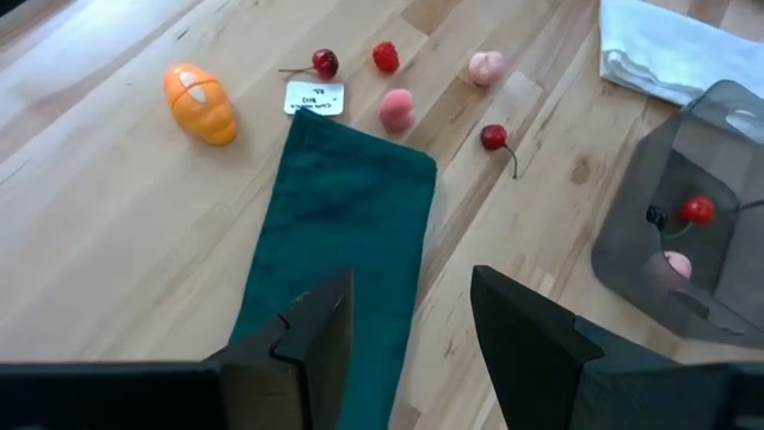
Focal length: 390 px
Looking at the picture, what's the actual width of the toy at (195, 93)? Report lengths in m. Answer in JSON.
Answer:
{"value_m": 0.041}
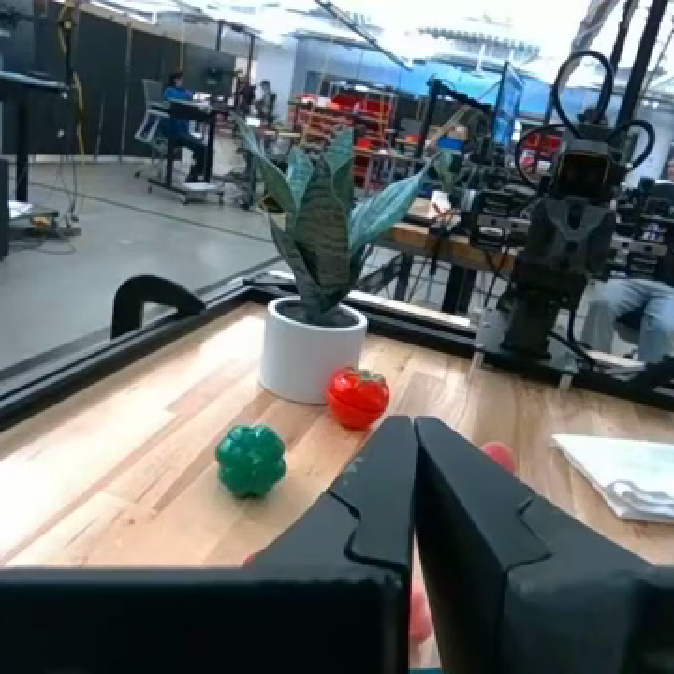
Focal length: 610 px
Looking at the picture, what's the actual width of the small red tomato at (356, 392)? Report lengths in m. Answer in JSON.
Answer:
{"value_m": 0.053}
